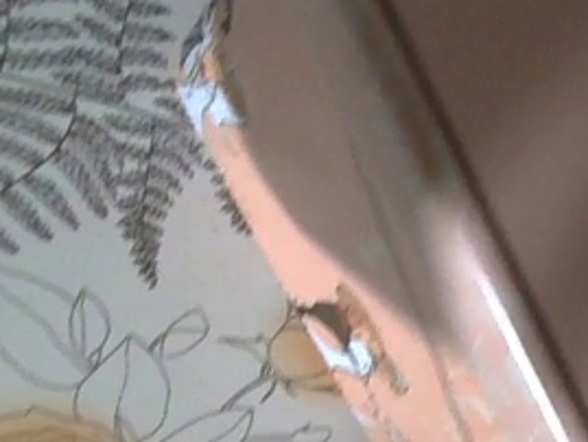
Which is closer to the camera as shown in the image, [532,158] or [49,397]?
[532,158]

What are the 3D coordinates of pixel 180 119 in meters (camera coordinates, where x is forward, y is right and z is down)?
(0.156, -0.020, -0.018)

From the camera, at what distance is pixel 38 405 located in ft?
0.48

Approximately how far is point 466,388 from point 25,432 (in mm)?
85

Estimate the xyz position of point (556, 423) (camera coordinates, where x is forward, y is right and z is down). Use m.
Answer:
(0.079, 0.025, 0.020)

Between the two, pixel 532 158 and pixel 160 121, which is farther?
pixel 160 121

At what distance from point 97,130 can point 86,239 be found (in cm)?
1.9

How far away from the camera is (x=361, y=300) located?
117mm

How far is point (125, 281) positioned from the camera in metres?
0.15

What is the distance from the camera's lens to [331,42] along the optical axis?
0.08 meters

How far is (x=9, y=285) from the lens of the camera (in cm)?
14.7

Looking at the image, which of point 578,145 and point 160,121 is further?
point 160,121

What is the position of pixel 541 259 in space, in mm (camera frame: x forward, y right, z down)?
(78, 23, 4)

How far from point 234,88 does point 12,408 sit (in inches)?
2.64

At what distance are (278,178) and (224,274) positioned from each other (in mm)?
39

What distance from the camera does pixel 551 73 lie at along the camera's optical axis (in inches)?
3.14

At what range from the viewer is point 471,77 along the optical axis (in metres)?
0.08

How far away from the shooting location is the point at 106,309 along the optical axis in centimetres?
15.1

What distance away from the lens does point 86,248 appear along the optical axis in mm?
151

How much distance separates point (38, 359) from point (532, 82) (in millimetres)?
101

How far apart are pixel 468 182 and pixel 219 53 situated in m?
0.05
